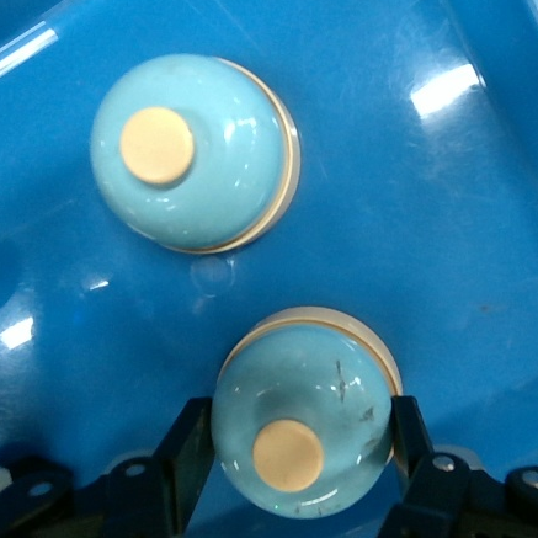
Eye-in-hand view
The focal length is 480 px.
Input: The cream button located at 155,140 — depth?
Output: 12.5 cm
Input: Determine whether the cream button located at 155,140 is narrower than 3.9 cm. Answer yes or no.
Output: yes
